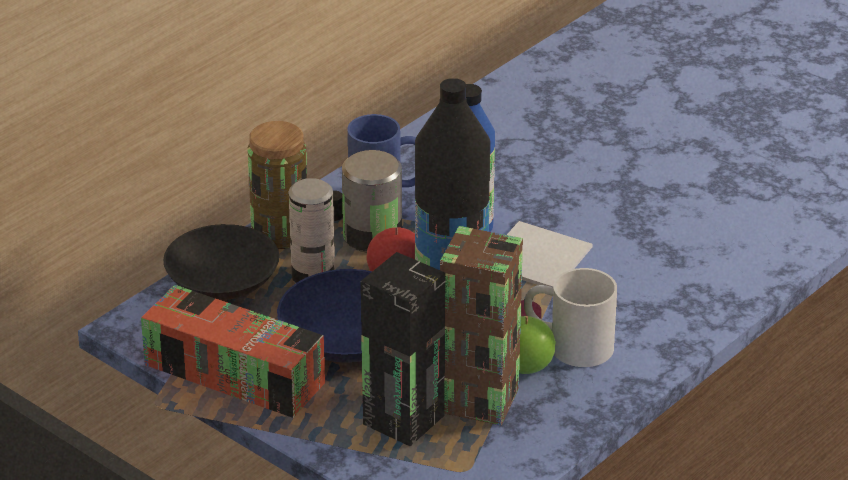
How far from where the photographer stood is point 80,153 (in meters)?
3.422

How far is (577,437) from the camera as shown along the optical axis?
294.5cm

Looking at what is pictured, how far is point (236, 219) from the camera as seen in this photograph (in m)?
3.741

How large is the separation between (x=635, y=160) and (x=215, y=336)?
0.699 meters

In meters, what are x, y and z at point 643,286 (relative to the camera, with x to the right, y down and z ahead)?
(0.269, 0.057, 3.175)

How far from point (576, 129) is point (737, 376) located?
3.815ft

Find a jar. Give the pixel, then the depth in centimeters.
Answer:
(274, 177), 316.6 centimeters

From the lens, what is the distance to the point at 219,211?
3.702m

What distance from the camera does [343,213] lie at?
3.224 metres

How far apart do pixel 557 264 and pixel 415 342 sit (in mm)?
399

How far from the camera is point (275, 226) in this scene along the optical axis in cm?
320.9

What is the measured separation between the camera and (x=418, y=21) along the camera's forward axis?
3.893m

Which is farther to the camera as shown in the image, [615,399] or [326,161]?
[326,161]

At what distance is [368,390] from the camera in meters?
2.925

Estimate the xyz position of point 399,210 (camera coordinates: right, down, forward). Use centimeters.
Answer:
(-3.0, -3.7, 321.5)

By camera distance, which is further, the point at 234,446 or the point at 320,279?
the point at 234,446

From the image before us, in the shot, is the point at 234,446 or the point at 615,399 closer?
the point at 615,399

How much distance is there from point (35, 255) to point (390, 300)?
2.538 ft
